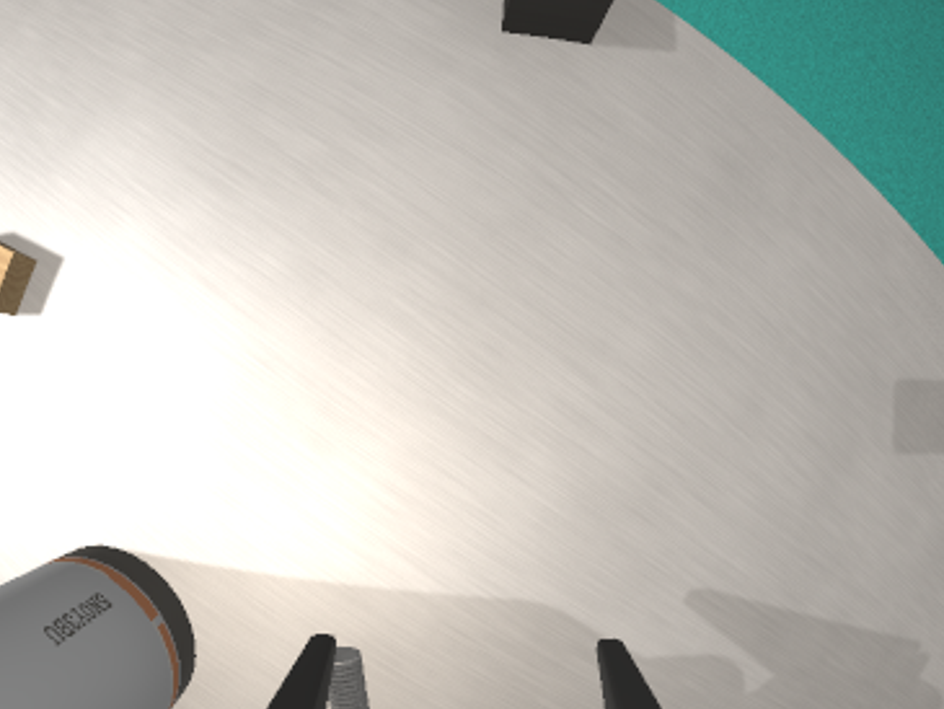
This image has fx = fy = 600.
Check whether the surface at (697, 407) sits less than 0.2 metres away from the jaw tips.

Yep

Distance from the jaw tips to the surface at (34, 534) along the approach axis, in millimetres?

Looking down the gripper's axis, the fingertips are behind the surface at (34, 534) by 28 millimetres.

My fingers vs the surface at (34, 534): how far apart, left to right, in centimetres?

The left/right displacement of the surface at (34, 534) relative to the tool tip is 14.5 centimetres left.

